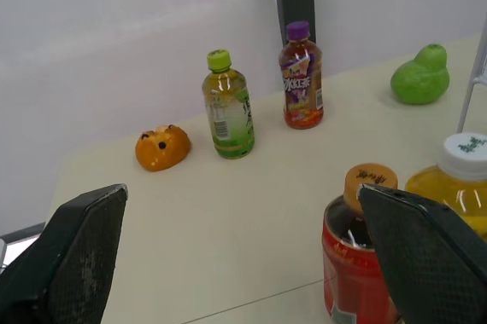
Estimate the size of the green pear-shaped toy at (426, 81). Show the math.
True span ≈ 7.0 cm
Endpoints: (410, 60), (439, 97)
Span in pixels = sqrt((439 - 410)^2 + (97 - 60)^2) = 47 px
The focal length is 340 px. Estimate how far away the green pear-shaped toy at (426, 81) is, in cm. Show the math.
Distance = focal length * true span / span in pixels = 340 * 7.0 / 47 = 50.6 cm
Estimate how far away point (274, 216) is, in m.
0.402
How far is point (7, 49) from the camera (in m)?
0.639
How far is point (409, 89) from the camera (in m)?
0.503
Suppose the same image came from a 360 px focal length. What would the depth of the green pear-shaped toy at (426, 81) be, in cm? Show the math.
Distance = focal length * true span / span in pixels = 360 * 7.0 / 47 = 53.6 cm
